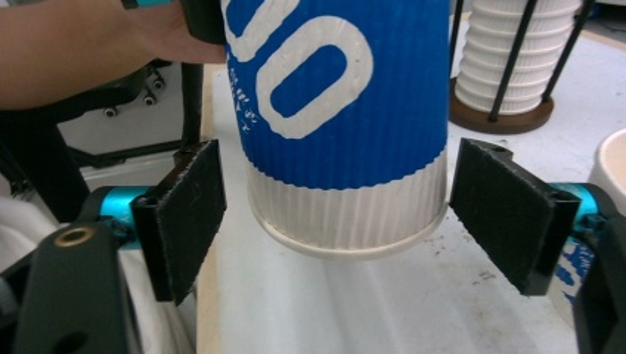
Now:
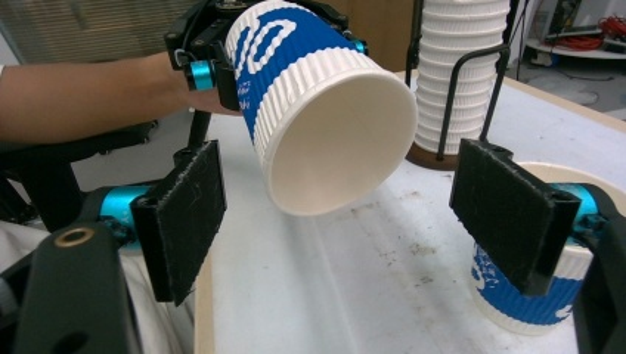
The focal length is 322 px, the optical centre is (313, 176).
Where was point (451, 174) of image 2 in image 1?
[506, 139]
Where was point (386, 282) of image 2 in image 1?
[434, 277]
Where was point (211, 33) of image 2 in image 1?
out of view
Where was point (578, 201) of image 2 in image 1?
on the gripper
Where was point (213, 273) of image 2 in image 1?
[218, 262]
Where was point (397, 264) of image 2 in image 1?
[448, 254]
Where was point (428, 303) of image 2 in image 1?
[492, 307]
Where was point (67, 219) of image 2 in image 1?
[60, 187]
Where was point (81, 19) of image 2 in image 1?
out of view
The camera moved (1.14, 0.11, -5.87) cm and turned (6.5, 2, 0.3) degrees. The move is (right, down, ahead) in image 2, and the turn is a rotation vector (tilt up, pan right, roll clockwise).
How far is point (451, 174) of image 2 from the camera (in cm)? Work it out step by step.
Match in image 1: (506, 139)
Lens distortion: small
With the camera's turn undone = (506, 139) rotated by (-6.5, -2, -0.3) degrees = (490, 175)
Parallax in x = 490 − 451 = 39 px
Pixels from centre = 490 − 313 = 177 px
Depth = (focal length × move right − pixels from centre × move ahead) / parallax = (322 × 1.14 − 177 × (-5.87)) / 39 = (367.08 − (-1038.99)) / 39 = 1406.07 / 39 = 36.1 cm
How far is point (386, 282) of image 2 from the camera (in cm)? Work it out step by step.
Match in image 1: (434, 277)
Lens distortion: small
With the camera's turn undone = (434, 277) rotated by (-6.5, -2, -0.3) degrees = (427, 317)
Parallax in x = 427 − 386 = 41 px
Pixels from centre = 427 − 313 = 114 px
Depth = (focal length × move right − pixels from centre × move ahead) / parallax = (322 × 1.14 − 114 × (-5.87)) / 41 = (367.08 − (-669.18)) / 41 = 1036.26 / 41 = 25.3 cm
